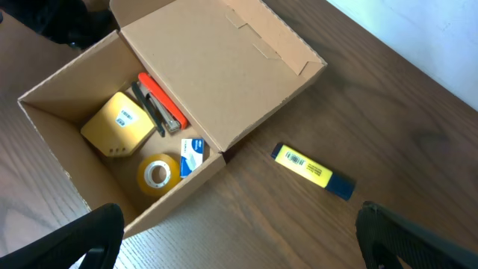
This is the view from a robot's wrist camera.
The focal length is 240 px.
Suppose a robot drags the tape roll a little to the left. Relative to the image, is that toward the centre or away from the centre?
away from the centre
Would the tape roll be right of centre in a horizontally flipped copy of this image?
yes
